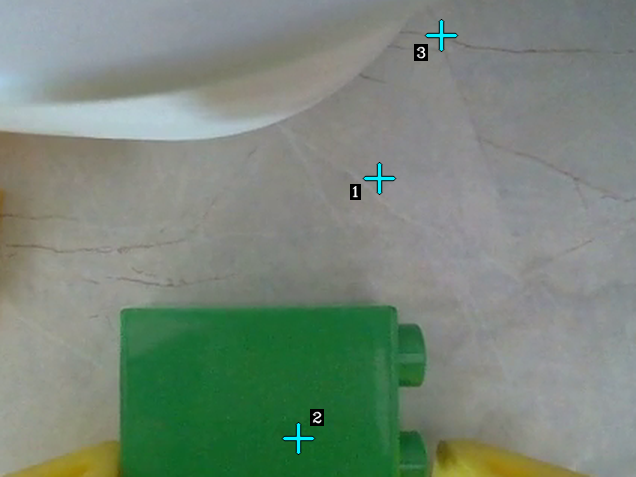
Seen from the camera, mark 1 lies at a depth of 9.8 centimetres.
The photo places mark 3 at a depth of 10.0 centimetres.
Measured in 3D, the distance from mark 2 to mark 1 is 4.3 centimetres.
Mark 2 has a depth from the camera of 7.8 centimetres.
